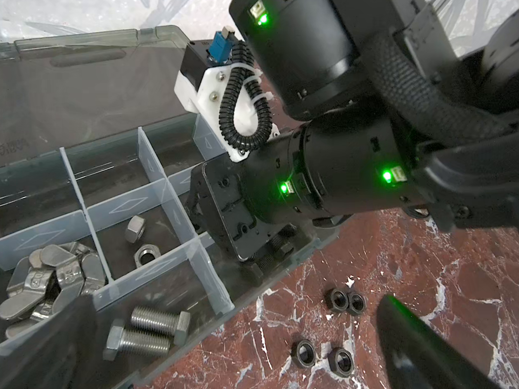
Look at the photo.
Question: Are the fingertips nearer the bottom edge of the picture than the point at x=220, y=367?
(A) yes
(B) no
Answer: B

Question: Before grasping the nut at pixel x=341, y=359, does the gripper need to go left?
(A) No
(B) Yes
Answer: A

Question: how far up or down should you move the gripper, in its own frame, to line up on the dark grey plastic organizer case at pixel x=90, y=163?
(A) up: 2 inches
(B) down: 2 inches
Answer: B

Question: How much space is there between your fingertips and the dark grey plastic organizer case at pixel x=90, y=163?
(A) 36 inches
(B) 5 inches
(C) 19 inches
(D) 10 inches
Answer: D

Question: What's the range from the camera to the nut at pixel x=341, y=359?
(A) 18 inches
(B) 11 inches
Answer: B

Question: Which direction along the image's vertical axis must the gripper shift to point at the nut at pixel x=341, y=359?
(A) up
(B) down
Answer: B

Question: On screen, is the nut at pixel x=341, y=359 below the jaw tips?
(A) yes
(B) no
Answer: A

